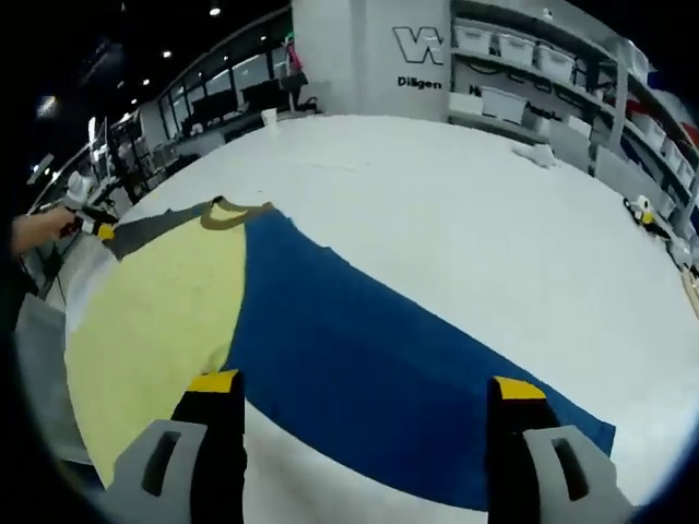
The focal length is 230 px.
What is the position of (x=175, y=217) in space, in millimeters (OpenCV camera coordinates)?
(-339, -102, 309)

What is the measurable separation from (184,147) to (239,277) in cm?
293.0

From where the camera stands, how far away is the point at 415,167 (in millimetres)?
366

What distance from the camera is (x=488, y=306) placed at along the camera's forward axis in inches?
6.76

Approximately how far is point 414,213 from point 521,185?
0.875ft

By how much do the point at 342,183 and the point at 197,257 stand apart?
0.743 feet

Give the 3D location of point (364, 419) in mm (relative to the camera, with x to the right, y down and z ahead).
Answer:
(1, 88, 119)

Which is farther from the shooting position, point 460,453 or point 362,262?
point 362,262

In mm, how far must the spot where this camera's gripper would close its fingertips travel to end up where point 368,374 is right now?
16

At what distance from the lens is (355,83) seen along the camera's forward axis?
1784 mm

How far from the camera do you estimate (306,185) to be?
1.091 ft

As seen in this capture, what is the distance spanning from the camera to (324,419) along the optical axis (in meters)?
0.119

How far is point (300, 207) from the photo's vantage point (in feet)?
0.933

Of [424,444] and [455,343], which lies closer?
[424,444]

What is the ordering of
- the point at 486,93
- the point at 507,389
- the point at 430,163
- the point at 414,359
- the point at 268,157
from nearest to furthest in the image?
the point at 507,389
the point at 414,359
the point at 430,163
the point at 268,157
the point at 486,93

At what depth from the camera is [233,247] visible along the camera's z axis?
231 mm

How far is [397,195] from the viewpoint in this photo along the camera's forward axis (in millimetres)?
295

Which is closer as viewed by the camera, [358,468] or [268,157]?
[358,468]

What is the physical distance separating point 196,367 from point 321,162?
0.395 m

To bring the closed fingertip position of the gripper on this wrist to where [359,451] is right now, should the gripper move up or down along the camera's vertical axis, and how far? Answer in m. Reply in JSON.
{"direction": "down", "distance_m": 0.048}

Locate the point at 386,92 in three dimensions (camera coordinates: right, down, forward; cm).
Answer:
(25.6, -195.4, 191.3)

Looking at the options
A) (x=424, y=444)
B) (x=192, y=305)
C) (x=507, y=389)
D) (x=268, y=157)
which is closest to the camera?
(x=507, y=389)

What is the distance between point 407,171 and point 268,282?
0.934ft

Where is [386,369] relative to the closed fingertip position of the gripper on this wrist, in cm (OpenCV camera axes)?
(0.4, 0.7, 1.3)

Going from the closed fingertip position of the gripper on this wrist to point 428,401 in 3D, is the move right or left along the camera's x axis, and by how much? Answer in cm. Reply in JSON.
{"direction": "right", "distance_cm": 3.0}

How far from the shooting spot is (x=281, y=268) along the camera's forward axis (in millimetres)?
204

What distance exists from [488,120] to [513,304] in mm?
1845
